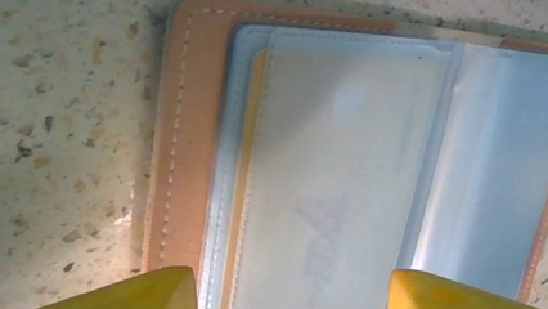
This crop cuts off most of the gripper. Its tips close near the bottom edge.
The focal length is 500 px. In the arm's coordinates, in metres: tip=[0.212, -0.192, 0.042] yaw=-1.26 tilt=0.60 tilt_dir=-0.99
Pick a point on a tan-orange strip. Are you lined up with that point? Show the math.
Tan-orange strip: at (238, 200)
Going straight down, the gripper lands at: (225, 227)
Offset right in the picture ≈ 0.004 m
Offset up in the picture ≈ 0.006 m
Picture right, in the arm's axes = (cos(yaw), sin(yaw)) = (cos(-1.26), sin(-1.26)) = (0.306, -0.952)
Picture up, in the arm's axes = (-sin(yaw), cos(yaw)) = (0.952, 0.306)
Move = offset right × picture right + offset up × picture up = 0.004 × (0.306, -0.952) + 0.006 × (0.952, 0.306) = (0.007, -0.002) m
Target = tip + move = (0.212, -0.192) + (0.007, -0.002) = (0.219, -0.194) m
Distance to move = √(0.007² + (-0.002)²) = 0.007 m
Lined up (within 0.02 m)? 0.007 < 0.02, so yes
